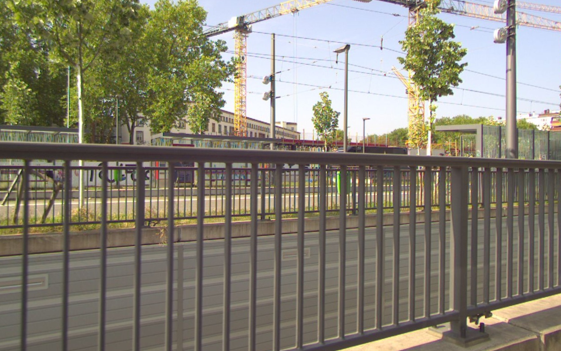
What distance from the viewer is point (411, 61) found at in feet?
44.1

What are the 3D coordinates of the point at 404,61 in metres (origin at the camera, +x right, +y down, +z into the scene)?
(3.57, -3.19, 13.41)

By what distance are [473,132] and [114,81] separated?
99.9 ft

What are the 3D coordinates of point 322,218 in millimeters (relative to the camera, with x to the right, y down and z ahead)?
(853, 868, 9604)

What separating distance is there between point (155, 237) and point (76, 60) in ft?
11.5

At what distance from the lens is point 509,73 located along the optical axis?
55.3 feet

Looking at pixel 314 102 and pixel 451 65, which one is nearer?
pixel 451 65

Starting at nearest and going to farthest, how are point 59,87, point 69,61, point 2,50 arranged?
point 69,61
point 2,50
point 59,87

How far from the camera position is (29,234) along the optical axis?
20.6 feet

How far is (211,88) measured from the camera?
4188 centimetres

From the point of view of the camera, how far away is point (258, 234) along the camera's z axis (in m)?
8.67

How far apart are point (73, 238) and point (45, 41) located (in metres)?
3.46

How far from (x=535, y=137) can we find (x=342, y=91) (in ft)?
37.2

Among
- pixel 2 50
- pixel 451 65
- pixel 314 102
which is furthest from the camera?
pixel 2 50

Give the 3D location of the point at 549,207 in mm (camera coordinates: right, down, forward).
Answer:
(1892, 215, 3402)

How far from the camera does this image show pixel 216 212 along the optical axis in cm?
831

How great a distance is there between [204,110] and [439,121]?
13371 millimetres

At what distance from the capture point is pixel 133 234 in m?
7.21

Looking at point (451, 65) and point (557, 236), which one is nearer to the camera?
point (557, 236)

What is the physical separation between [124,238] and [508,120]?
1475 cm

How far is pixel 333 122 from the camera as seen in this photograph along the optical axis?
32.0 m

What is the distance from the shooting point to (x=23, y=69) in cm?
4305
